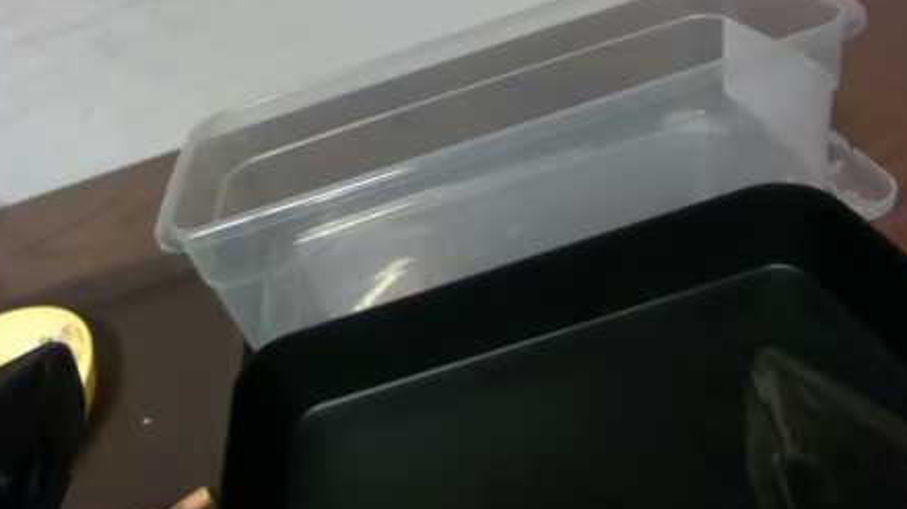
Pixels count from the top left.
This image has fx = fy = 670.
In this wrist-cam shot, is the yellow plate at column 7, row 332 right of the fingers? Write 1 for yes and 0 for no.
0

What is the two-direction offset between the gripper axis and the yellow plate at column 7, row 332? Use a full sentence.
The alignment correction needed for the yellow plate at column 7, row 332 in the tool frame is 25 cm left and 20 cm down.

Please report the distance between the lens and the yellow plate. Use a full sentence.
The image puts the yellow plate at a depth of 42 cm.

